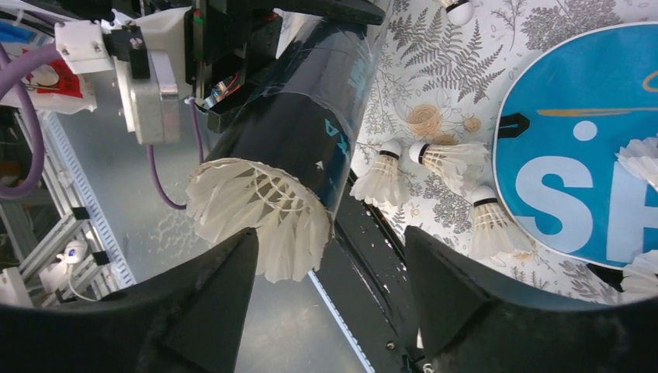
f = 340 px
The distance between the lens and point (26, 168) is 218.7cm.
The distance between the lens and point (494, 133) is 37.4cm.
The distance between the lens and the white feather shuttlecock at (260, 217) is 16.0cm.
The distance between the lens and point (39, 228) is 200.7cm.
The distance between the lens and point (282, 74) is 18.1cm.
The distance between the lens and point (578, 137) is 34.8cm.
